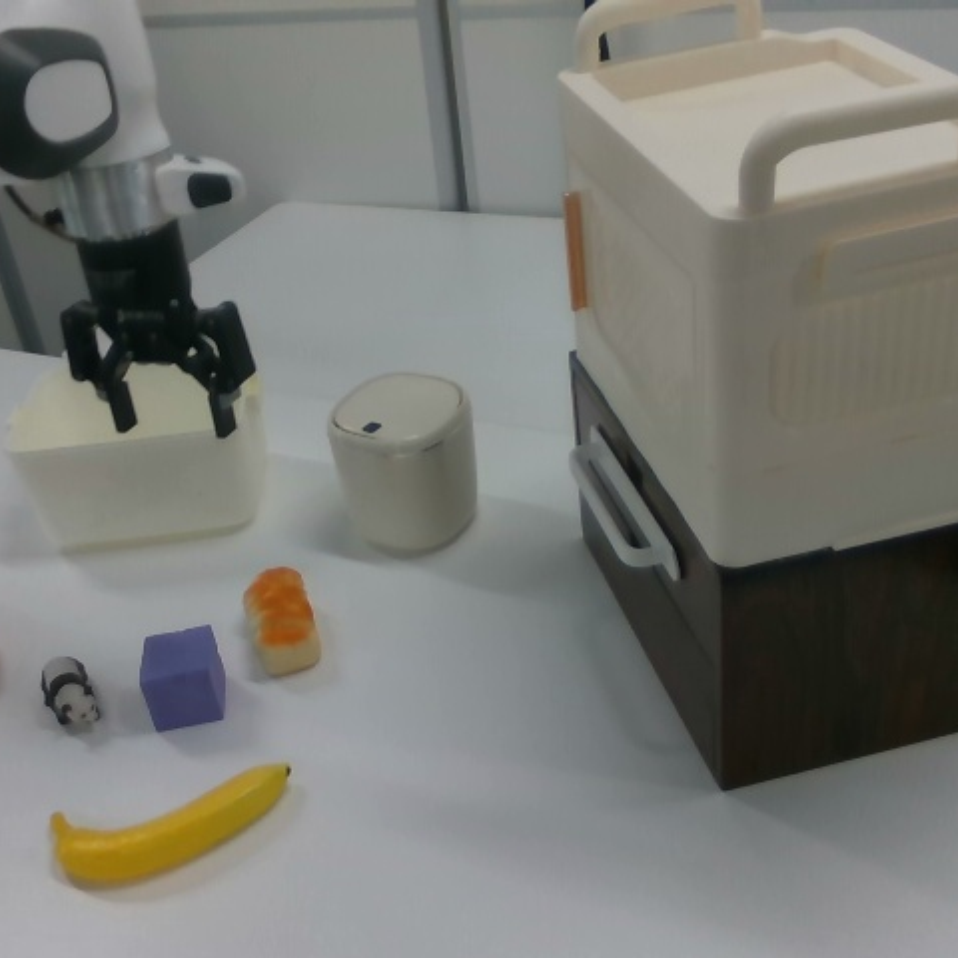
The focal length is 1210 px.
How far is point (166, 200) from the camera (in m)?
0.848
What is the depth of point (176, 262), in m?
0.879
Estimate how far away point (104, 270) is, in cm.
86.0
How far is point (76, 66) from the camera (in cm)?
75.0
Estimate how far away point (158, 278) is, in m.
0.869
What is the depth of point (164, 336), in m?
0.896
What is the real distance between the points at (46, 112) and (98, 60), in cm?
5.8
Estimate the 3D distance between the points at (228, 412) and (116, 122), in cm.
22.5
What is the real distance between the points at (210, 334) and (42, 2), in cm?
24.5
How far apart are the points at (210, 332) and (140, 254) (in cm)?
7.4
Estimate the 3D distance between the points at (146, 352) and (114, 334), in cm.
2.7
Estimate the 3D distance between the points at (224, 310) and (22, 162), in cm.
18.9
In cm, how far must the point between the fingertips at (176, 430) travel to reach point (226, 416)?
5.6
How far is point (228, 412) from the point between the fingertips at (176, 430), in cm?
6.0
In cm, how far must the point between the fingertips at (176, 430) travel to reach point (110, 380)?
6.3
